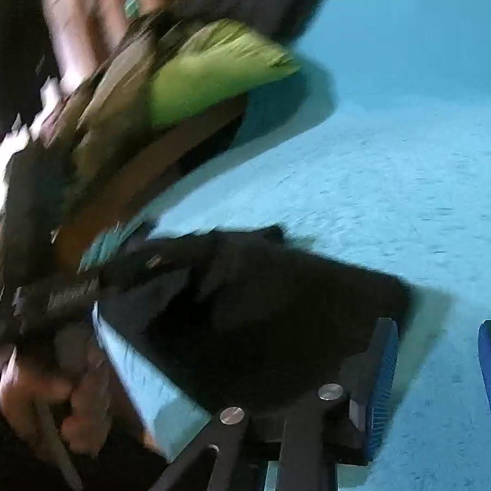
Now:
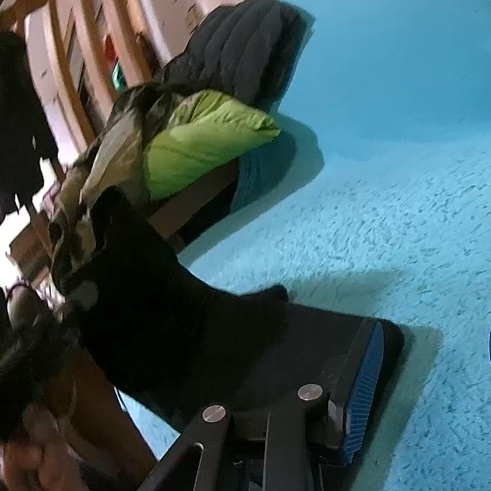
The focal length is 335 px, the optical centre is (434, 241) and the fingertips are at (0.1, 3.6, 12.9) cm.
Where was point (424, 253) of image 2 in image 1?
[439, 211]
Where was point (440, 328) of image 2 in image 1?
[451, 292]
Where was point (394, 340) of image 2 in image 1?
[404, 300]
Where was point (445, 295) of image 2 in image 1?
[459, 259]
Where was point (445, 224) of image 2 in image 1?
[462, 186]
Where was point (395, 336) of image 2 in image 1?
[406, 296]
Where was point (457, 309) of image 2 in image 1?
[471, 275]
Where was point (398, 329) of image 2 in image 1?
[407, 288]
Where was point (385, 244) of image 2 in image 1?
[397, 197]
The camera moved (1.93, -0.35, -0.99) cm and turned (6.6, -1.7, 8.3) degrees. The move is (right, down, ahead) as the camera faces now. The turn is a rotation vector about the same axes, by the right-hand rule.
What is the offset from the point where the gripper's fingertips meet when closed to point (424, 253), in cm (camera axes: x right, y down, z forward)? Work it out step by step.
Match in image 1: (439, 211)
Lens distortion: small
Corrected for the turn = (439, 211) rotated by (-6.6, 1.7, -8.3) degrees = (447, 248)
Parallax in x = 447 − 424 = 23 px
Pixels from centre = 447 − 434 = 13 px
Depth = (focal length × move right − pixels from centre × move ahead) / parallax = (335 × 1.93 − 13 × (-0.99)) / 23 = (646.55 − (-12.87)) / 23 = 659.42 / 23 = 28.7 cm
Right of the camera = (x − centre x) × depth / focal length = (424 − 434) × 28.7 / 335 = -0.9 cm
Down from the camera = (y − centre y) × depth / focal length = (253 − 241) × 28.7 / 335 = 1.0 cm
From the fingertips = (right, down, depth) − fingertips = (-0.9, 1.0, 28.7) − (0.1, 3.6, 12.9) = (-1.0, -2.6, 15.8) cm
Would closing now pinch that exact spot? no
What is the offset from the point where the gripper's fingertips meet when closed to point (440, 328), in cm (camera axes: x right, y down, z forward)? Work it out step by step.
Match in image 1: (451, 292)
Lens distortion: small
Corrected for the turn = (451, 292) rotated by (-6.6, 1.7, -8.3) degrees = (472, 329)
Parallax in x = 472 − 440 = 32 px
Pixels from centre = 472 − 434 = 38 px
Depth = (focal length × move right − pixels from centre × move ahead) / parallax = (335 × 1.93 − 38 × (-0.99)) / 32 = (646.55 − (-37.62)) / 32 = 684.17 / 32 = 21.4 cm
Right of the camera = (x − centre x) × depth / focal length = (440 − 434) × 21.4 / 335 = 0.4 cm
Down from the camera = (y − centre y) × depth / focal length = (328 − 241) × 21.4 / 335 = 5.6 cm
From the fingertips = (right, down, depth) − fingertips = (0.4, 5.6, 21.4) − (0.1, 3.6, 12.9) = (0.3, 2.0, 8.5) cm
Would closing now pinch that exact spot? no
